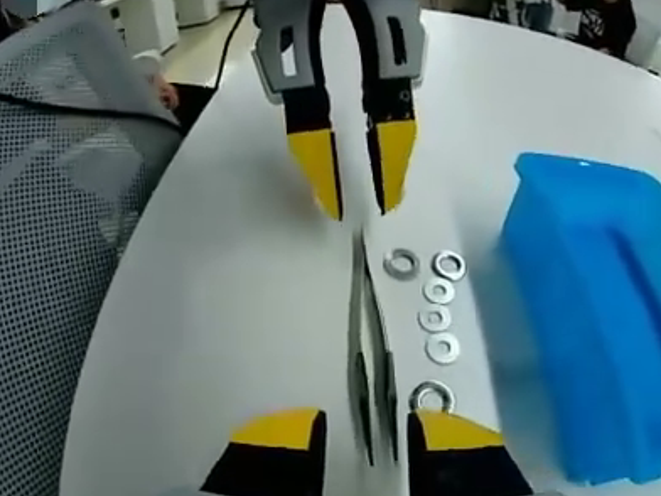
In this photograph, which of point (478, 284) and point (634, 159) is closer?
point (478, 284)

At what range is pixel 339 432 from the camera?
0.130m

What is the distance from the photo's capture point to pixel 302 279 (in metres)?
0.181

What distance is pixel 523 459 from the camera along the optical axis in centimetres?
11.5

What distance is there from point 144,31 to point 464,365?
3714 mm

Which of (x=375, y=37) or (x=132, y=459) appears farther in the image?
(x=375, y=37)

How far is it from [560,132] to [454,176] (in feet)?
0.545

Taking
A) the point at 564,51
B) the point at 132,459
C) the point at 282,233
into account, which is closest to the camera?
the point at 132,459

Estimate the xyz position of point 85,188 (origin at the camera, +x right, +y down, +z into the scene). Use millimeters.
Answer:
(-169, -40, 200)

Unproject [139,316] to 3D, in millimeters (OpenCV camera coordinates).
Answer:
(-102, 35, 167)

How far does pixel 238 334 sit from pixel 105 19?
0.263 metres

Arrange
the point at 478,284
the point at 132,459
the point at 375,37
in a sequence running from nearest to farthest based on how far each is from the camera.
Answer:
the point at 132,459
the point at 375,37
the point at 478,284

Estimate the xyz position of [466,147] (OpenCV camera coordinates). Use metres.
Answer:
(0.106, -0.081, 0.261)

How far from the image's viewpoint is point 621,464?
7.5cm

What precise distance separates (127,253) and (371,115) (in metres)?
0.162

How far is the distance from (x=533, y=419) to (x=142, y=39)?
3786mm

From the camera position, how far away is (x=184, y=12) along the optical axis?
320.5 centimetres

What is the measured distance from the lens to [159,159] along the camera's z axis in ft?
0.849

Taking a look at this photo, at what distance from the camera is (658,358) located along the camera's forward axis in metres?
0.132

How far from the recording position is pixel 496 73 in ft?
1.265

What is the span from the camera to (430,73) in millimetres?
368

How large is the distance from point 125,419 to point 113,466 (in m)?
0.024

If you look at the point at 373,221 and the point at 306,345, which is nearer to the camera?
the point at 306,345
